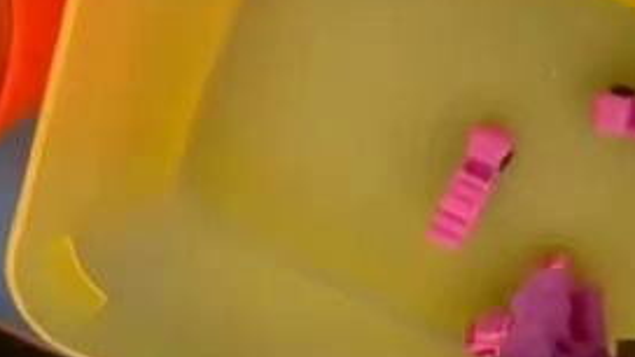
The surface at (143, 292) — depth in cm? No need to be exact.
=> Along the camera's viewing axis, the surface at (143, 292) is 21 centimeters out.
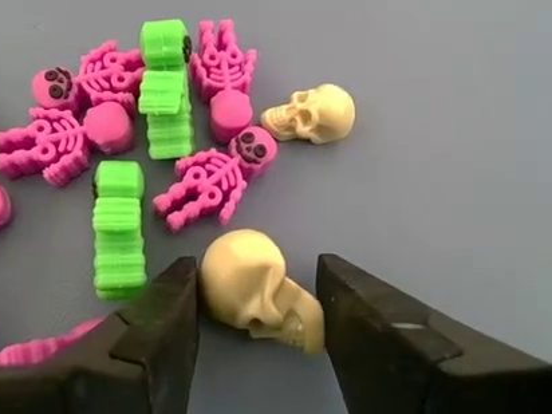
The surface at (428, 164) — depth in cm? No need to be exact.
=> Along the camera's viewing axis, the surface at (428, 164) is 13 centimeters out.
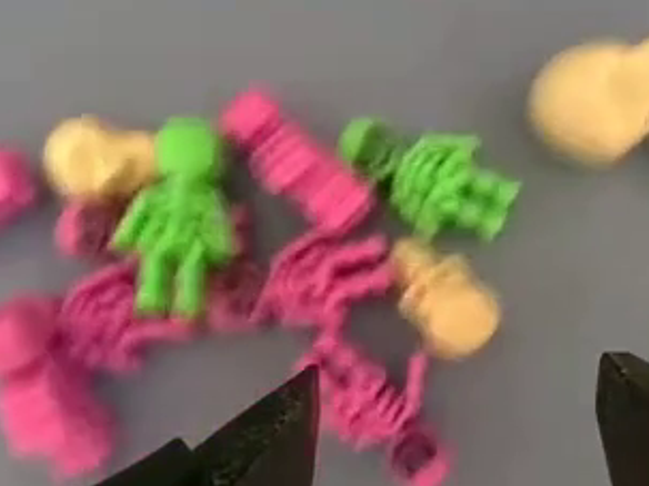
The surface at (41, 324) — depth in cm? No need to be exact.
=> Along the camera's viewing axis, the surface at (41, 324) is 13 centimeters out.
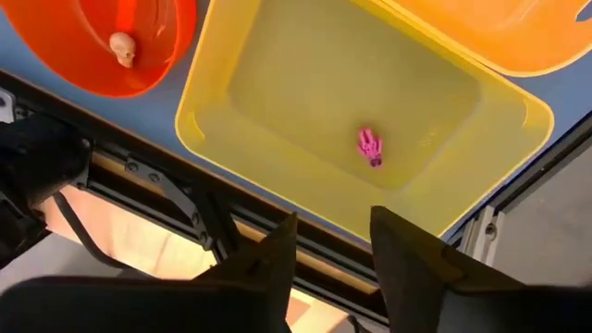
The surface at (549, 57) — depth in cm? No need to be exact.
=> Along the camera's viewing axis, the surface at (549, 57) is 15 centimeters out.
